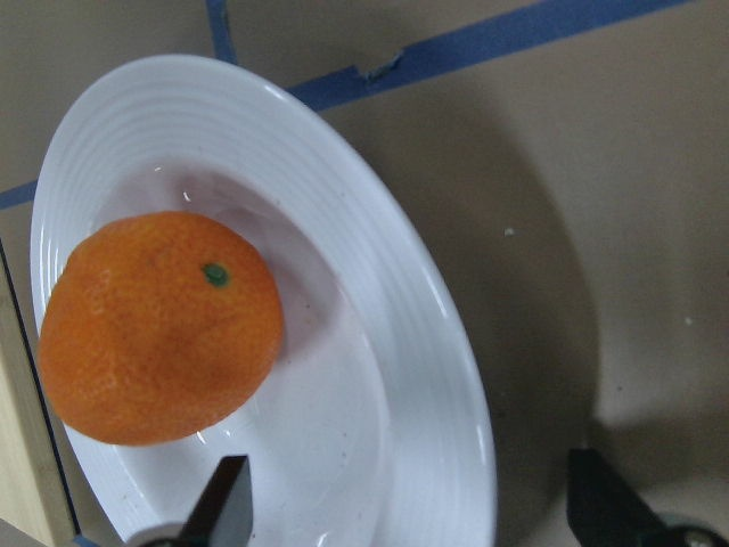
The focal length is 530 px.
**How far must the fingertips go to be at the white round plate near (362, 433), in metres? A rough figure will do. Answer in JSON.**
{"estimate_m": 0.02}

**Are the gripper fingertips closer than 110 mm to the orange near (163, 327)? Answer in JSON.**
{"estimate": true}

